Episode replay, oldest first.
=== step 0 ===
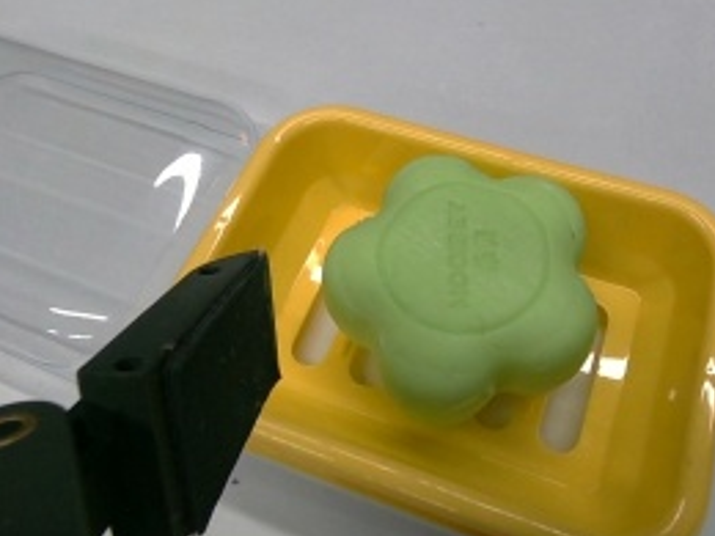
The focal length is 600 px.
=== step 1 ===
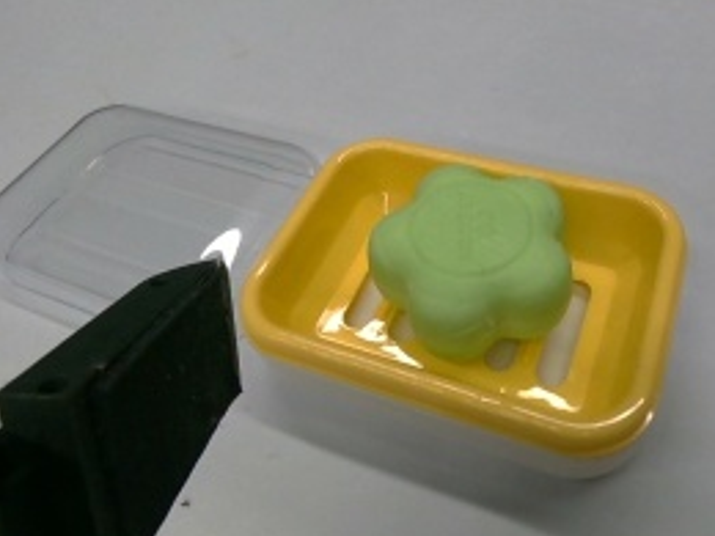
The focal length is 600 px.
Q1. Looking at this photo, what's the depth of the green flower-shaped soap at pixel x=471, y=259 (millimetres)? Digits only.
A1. 175

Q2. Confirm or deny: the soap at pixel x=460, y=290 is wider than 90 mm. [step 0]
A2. nope

